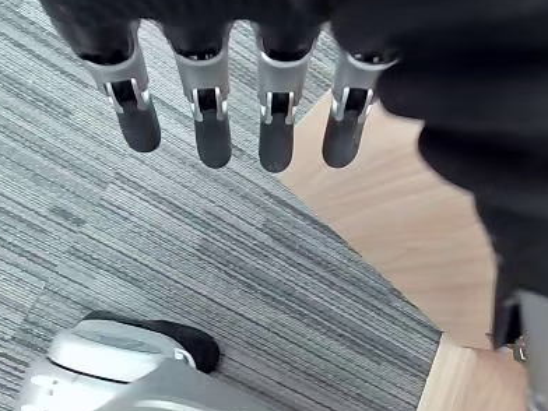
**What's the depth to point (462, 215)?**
427 mm.

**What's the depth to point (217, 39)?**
123 mm.

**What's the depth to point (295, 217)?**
674 mm.

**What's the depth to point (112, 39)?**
102 mm.

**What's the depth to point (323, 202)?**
586 mm.

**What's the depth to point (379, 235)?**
557 mm.

